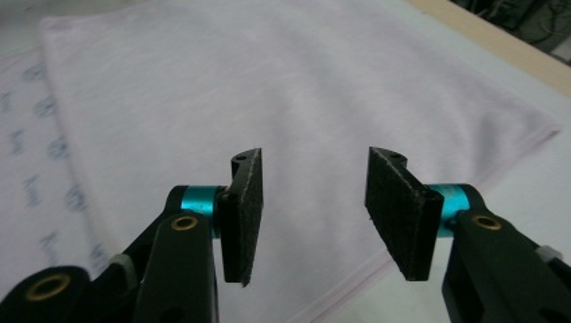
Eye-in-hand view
Q1. What is the distance between the spot at (384, 255) and the spot at (451, 58), measured point to point? I need it in mm. No need to be exact. Format: JSON
A1. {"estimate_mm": 206}

Q2. Going by depth from the camera, is the spot at (476, 47) the nearer one relative to the spot at (384, 255)? Format: JSON
A2. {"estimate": false}

Q3. depth from camera for the spot at (366, 226)
I need it in mm. No need to be exact. Format: JSON
A3. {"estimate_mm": 185}

Q4. How far away does the spot at (451, 58) sit from the point where this was shot? I need it in mm. No need to be exact. Format: JSON
A4. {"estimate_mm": 274}

Q5. I want to know how far the spot at (524, 116) is from the camera. I need it in mm. No need to be exact. Format: JSON
A5. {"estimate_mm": 235}

